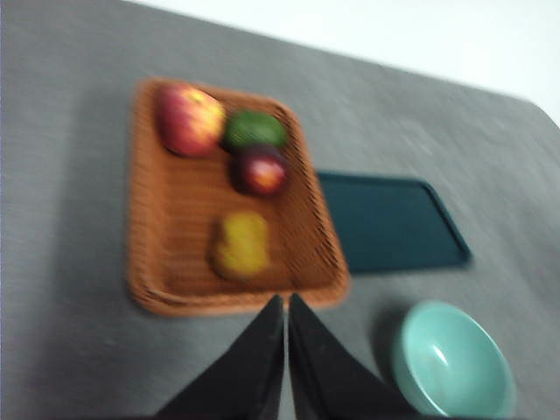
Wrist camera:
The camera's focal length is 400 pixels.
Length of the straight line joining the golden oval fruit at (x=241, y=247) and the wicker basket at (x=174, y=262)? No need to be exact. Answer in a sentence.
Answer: distance from the golden oval fruit at (x=241, y=247) to the wicker basket at (x=174, y=262) is roughly 7 centimetres
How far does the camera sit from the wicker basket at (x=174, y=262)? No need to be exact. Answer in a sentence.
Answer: In camera coordinates, the wicker basket at (x=174, y=262) has a depth of 38 centimetres.
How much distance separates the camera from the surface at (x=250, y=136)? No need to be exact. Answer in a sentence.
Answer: The distance between the camera and the surface at (x=250, y=136) comes out to 47 centimetres.
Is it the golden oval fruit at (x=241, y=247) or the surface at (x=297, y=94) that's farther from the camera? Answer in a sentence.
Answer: Of the golden oval fruit at (x=241, y=247) and the surface at (x=297, y=94), the one farther from the camera is the surface at (x=297, y=94).
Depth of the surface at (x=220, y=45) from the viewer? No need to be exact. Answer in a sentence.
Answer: The z-distance from the camera to the surface at (x=220, y=45) is 67 centimetres.
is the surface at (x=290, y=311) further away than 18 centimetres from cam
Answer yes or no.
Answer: No
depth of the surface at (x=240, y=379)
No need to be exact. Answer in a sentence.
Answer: The distance from the camera to the surface at (x=240, y=379) is 8 centimetres.
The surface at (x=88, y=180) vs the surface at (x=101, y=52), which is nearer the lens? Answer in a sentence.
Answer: From the camera's viewpoint, the closer of the surface at (x=88, y=180) and the surface at (x=101, y=52) is the surface at (x=88, y=180).
